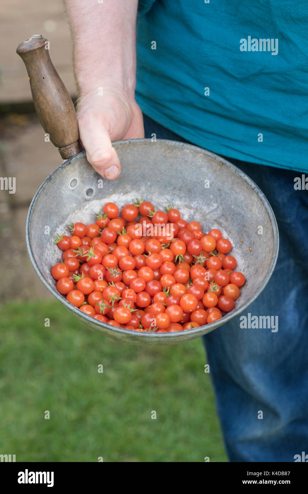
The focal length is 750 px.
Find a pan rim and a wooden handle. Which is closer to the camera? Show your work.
Pan rim: at (173, 334), depth ≈ 64.0 cm
Wooden handle: at (50, 97), depth ≈ 71.8 cm
Compare the depths: 64.0 < 71.8
Closer: pan rim
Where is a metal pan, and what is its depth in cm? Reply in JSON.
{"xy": [153, 185], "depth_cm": 80.4}
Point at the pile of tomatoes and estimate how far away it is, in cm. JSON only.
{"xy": [147, 269], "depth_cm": 77.9}
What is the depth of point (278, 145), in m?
0.768
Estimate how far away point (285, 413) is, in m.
0.913
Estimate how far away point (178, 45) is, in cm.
76.8
